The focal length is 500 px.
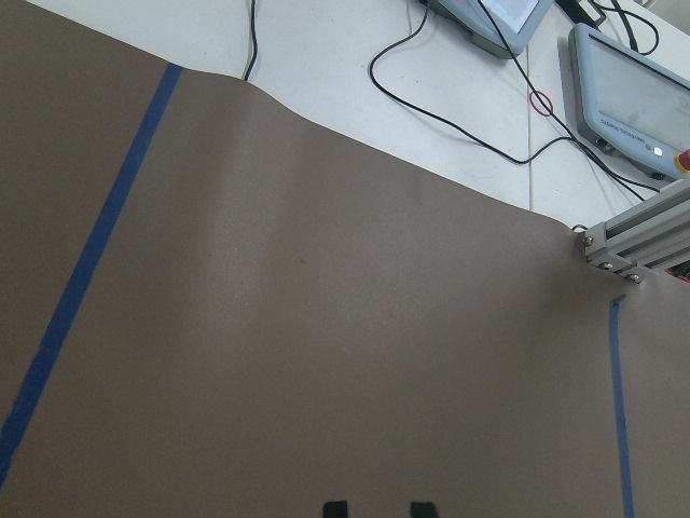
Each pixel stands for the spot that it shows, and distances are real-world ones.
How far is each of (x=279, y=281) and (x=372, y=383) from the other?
8.9cm

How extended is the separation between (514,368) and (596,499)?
10.6 cm

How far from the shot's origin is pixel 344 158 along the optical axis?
38.5cm

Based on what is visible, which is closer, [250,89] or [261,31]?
[250,89]

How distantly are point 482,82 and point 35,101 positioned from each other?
0.540m

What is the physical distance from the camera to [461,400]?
34.4 centimetres

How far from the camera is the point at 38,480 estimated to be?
23.4 cm

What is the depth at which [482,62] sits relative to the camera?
0.686m

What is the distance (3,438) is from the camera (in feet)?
0.769

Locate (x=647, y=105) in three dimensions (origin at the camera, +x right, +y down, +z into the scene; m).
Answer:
(0.465, -0.241, 0.770)

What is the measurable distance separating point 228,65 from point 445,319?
34.1 centimetres

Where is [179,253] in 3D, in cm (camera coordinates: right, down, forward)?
(-10.1, -0.5, 30.4)

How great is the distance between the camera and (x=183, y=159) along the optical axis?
329 mm

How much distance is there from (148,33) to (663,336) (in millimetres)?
561

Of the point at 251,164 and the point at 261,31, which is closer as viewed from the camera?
the point at 251,164

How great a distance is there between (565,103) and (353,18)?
33.6 centimetres

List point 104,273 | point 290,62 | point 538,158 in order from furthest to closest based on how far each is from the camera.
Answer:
point 538,158, point 290,62, point 104,273

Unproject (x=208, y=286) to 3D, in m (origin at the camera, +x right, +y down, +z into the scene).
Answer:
(-0.083, 0.015, 0.303)

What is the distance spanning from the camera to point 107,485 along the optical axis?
244 millimetres

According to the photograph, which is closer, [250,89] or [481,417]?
[481,417]

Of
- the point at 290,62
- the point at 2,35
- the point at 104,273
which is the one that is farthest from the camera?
the point at 290,62

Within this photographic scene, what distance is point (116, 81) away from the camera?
331 millimetres

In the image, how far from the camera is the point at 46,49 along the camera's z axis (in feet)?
1.049
